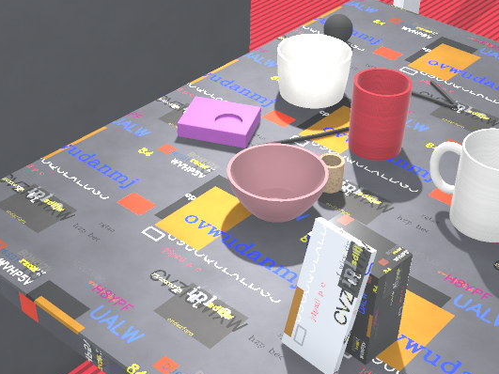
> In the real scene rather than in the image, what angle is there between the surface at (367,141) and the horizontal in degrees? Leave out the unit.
88
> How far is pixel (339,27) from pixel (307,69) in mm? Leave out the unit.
188
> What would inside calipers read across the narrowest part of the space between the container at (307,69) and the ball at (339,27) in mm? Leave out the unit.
88
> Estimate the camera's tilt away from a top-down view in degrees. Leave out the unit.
54
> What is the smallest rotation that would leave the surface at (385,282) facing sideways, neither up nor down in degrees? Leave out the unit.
0
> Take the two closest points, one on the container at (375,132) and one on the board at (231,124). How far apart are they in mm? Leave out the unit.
115
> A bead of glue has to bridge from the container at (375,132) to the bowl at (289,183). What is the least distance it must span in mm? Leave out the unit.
88
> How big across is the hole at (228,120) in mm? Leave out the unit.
34
